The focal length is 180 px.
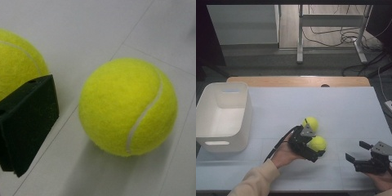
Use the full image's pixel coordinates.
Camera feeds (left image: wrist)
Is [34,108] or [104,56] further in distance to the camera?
[104,56]

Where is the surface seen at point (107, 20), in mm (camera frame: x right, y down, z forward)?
(12, -94, 216)

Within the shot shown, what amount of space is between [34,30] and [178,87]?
167 mm

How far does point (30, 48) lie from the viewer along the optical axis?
13.3 centimetres

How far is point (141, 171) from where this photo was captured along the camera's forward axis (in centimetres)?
13.2

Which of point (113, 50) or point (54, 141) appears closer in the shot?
point (54, 141)

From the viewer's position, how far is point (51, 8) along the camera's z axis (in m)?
0.228

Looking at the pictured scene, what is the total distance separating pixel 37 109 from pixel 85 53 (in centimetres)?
12.1

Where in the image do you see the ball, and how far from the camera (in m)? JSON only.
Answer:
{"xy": [128, 107], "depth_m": 0.093}

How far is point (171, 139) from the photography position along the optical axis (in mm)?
143

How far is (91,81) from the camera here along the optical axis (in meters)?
0.110

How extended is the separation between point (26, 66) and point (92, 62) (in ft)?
0.251

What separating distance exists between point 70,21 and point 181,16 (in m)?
0.141

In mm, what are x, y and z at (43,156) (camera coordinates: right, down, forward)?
(-40, 44, 143)

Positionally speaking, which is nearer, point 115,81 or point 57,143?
point 115,81

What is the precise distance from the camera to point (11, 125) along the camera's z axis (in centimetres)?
6.8

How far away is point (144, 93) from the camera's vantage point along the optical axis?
94 mm

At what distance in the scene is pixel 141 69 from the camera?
0.102 metres
